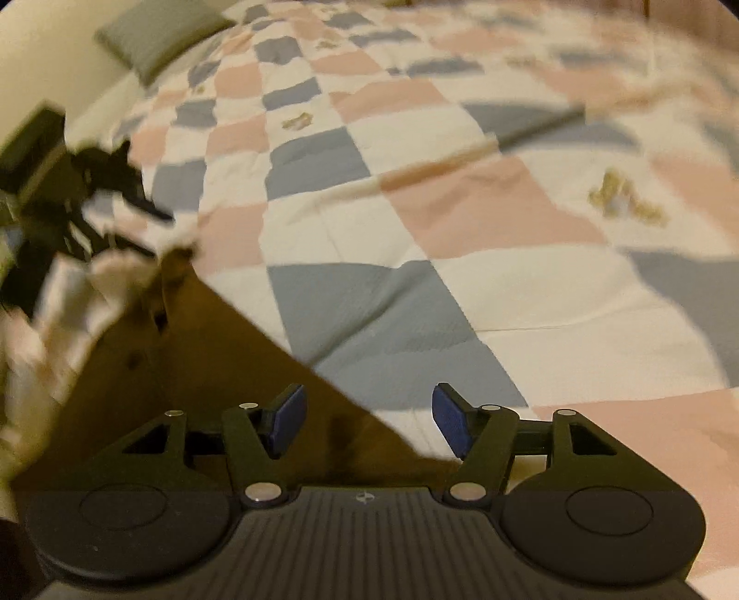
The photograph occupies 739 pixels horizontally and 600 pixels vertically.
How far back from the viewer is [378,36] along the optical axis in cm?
55.7

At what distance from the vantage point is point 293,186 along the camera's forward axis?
1.160 feet

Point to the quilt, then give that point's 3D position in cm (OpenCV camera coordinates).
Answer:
[462,300], at (6.2, -1.0, 22.7)

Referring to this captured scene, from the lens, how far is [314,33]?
26.08 inches

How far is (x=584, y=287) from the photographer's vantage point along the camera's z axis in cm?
19.9

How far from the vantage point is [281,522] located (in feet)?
0.163

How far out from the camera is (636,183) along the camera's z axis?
22.0cm

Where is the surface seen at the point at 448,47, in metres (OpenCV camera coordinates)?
(0.134, -0.457, 0.444)

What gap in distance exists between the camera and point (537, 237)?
9.12 inches

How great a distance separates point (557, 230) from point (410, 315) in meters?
0.133

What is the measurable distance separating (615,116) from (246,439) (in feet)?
1.417

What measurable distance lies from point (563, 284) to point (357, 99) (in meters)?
0.381

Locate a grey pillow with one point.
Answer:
(156, 36)

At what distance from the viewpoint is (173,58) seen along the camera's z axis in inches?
33.30

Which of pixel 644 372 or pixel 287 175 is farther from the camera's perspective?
pixel 287 175

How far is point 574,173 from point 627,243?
0.085m

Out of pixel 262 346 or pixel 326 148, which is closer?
pixel 262 346

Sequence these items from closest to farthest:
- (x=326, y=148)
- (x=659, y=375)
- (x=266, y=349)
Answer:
(x=659, y=375) → (x=266, y=349) → (x=326, y=148)

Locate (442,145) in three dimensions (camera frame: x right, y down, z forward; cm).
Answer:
(7.0, -16.7, 30.2)
